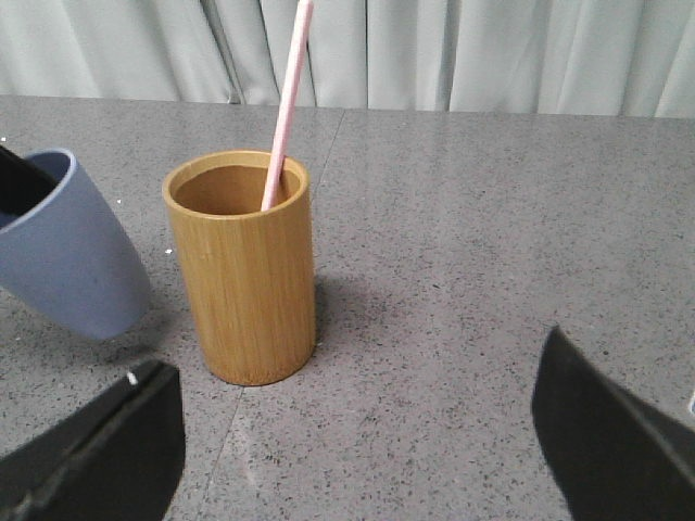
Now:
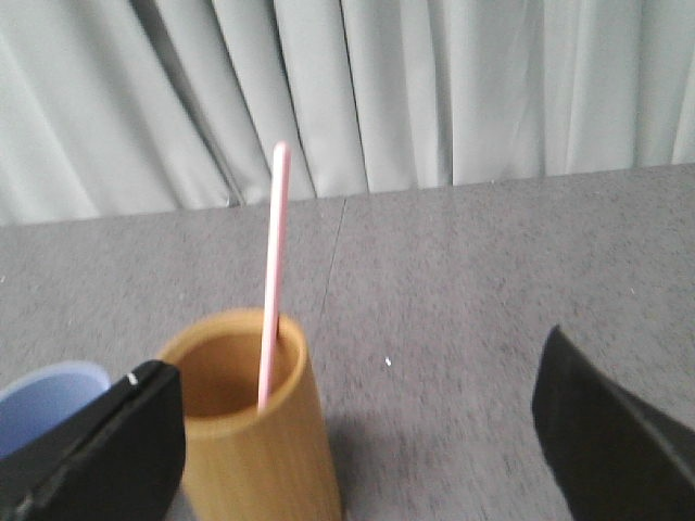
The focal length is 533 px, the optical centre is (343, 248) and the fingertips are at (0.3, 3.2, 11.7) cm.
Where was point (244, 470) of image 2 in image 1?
[243, 259]
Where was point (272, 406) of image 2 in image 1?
[275, 209]
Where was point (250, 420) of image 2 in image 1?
[254, 214]
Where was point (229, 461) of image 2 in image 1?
[232, 246]
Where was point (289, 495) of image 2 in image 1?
[278, 300]
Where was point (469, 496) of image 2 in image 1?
[426, 340]
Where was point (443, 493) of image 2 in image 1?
[404, 335]
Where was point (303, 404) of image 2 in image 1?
[300, 219]
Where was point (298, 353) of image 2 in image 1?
[300, 183]
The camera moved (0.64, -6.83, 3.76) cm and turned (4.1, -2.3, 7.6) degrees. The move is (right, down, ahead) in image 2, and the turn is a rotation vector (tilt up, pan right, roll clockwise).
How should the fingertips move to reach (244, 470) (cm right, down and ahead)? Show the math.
In image 1: (243, 259)
Lens distortion: small
Corrected for the turn = (243, 259) rotated by (-4.1, 2.3, -7.6) degrees = (269, 309)
Shift in y = 309 - 470 = -161 px
Pixels from centre = 309 - 248 = 61 px
Depth = (focal length * move down - pixels from centre * move ahead) / shift = (533 * (-6.83) - 61 * 3.76) / (-161) = (-3640.39 - 229.36) / (-161) = -3869.75 / (-161) = 24.0 cm
Right of the camera = (x - centre x) * depth / focal length = (244 - 343) * 24.0 / 533 = -4.5 cm
Down from the camera = (y - centre y) * depth / focal length = (470 - 248) * 24.0 / 533 = 10.0 cm
Offset = (right, down, depth) - fingertips = (-4.5, 10.0, 24.0) - (0.3, 3.2, 11.7) = (-4.8, 6.8, 12.3) cm
Would the fingertips close on that exact spot? no
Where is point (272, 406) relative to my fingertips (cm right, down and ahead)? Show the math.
In image 1: (275, 209)
Lens distortion: small
Corrected for the turn = (275, 209) rotated by (-4.1, 2.3, -7.6) degrees = (295, 255)
Shift in y = 255 - 406 = -151 px
Pixels from centre = 255 - 248 = 7 px
Depth = (focal length * move down - pixels from centre * move ahead) / shift = (533 * (-6.83) - 7 * 3.76) / (-151) = (-3640.39 - 26.32) / (-151) = -3666.71 / (-151) = 24.3 cm
Right of the camera = (x - centre x) * depth / focal length = (272 - 343) * 24.3 / 533 = -3.2 cm
Down from the camera = (y - centre y) * depth / focal length = (406 - 248) * 24.3 / 533 = 7.2 cm
Offset = (right, down, depth) - fingertips = (-3.2, 7.2, 24.3) - (0.3, 3.2, 11.7) = (-3.5, 4.0, 12.6) cm
Would the fingertips close on that exact spot? no
